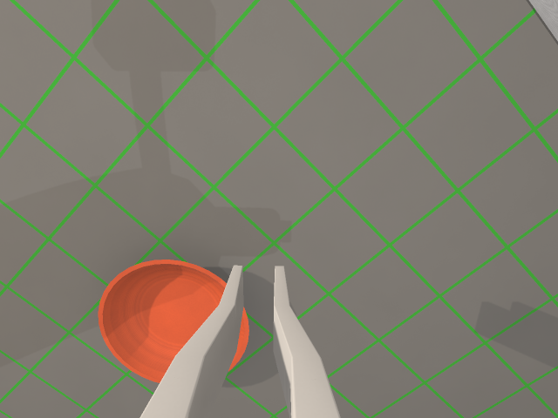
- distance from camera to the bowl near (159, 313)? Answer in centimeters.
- about 27.1 cm
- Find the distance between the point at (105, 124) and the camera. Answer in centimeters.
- about 23.1 cm
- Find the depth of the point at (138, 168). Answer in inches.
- about 9.4 in
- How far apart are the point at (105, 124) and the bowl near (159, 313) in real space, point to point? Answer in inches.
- about 5.2 in
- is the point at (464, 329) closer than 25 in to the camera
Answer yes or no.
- yes
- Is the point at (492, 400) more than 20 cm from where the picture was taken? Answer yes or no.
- yes
